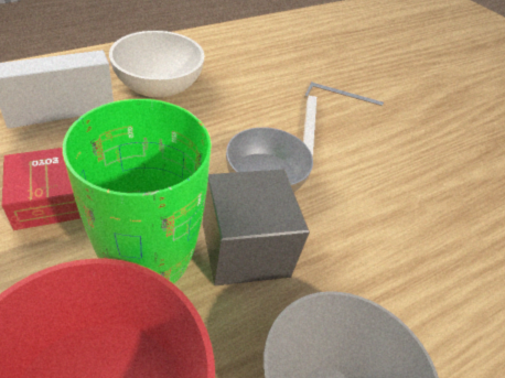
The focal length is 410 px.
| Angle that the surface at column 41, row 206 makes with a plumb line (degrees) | 0 |
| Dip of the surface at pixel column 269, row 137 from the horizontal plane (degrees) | 79 |
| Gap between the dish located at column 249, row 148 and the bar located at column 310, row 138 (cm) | 1 |
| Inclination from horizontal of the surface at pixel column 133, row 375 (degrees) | 0 |
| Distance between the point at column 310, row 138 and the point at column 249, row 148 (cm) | 7 |
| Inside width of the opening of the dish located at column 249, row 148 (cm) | 7 |
